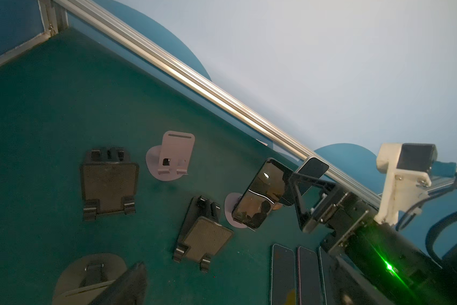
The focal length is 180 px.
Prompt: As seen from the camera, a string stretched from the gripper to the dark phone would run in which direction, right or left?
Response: right

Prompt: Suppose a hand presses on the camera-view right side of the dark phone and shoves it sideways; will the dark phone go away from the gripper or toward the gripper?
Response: toward the gripper

